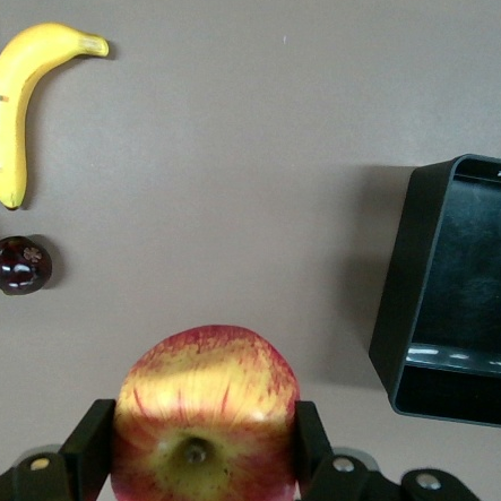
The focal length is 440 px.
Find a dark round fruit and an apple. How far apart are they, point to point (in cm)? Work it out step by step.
Dark round fruit: pixel (17, 262), depth ≈ 43.0 cm
Apple: pixel (203, 466), depth ≈ 13.6 cm
Gap in the image plane ≈ 21.2 cm
Depth gap = 43.0 - 13.6 = 29.4 cm
Total distance = √(gap in the image plane² + depth gap²) = √(21.2² + 29.4²) = 36.2 cm
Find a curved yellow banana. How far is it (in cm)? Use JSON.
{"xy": [42, 48], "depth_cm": 40.1}
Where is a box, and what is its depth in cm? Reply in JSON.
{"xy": [480, 342], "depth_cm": 50.3}
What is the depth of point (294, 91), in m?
0.44
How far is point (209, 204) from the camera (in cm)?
46.6
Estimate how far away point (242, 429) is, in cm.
13.1
